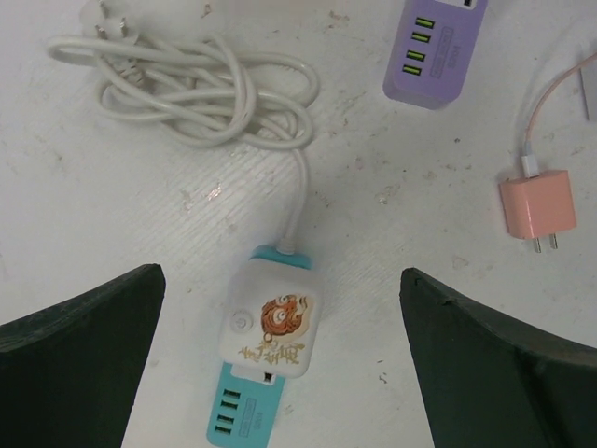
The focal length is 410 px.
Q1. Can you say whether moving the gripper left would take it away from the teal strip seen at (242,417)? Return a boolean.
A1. False

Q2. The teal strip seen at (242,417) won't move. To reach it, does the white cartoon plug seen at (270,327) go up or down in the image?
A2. Down.

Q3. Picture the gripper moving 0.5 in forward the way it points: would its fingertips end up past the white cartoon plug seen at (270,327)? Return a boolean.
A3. False

